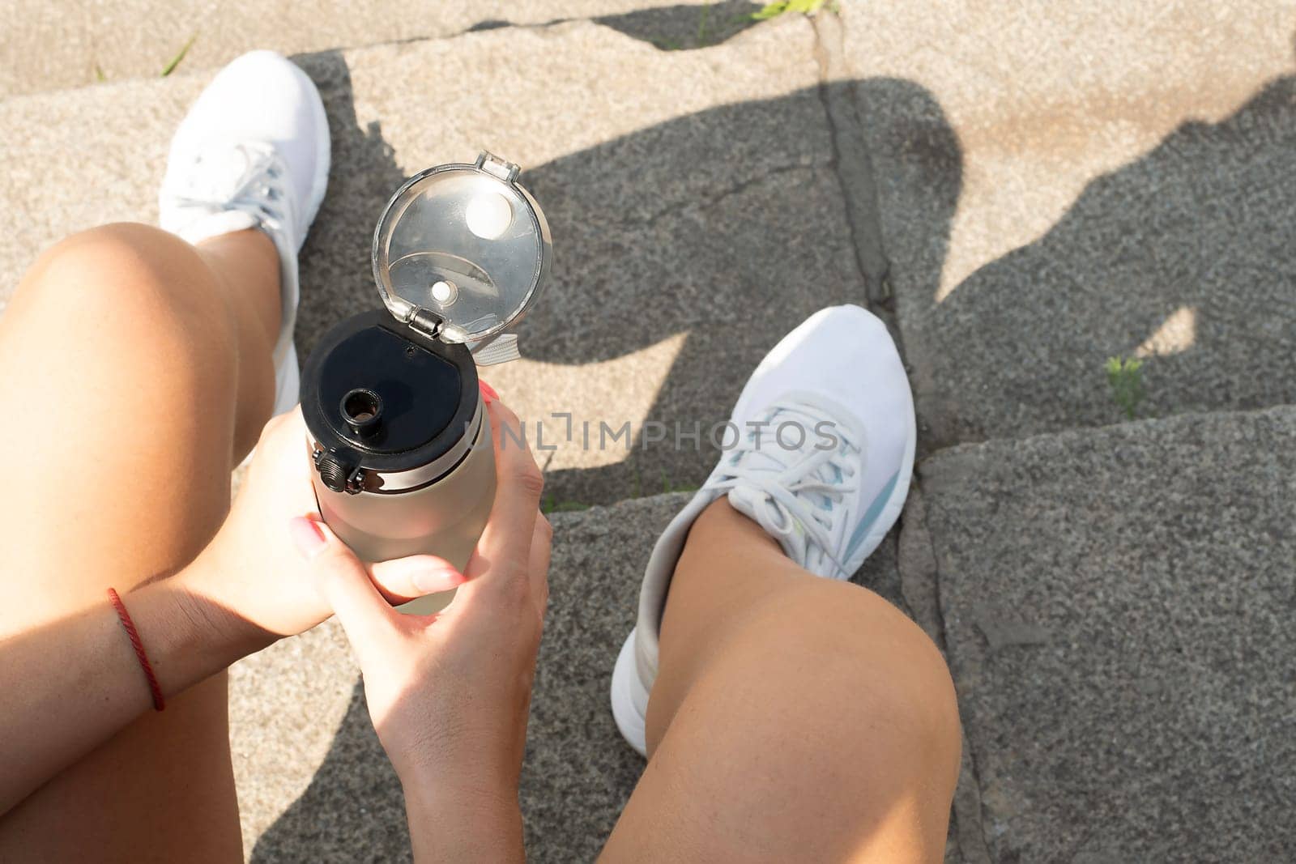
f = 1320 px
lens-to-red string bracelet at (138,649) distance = 513 millimeters
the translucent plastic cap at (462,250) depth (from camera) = 469 millimeters
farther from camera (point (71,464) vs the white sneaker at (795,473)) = the white sneaker at (795,473)
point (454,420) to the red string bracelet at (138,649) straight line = 182 millimeters
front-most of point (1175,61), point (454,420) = point (454,420)
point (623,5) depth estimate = 846 millimeters
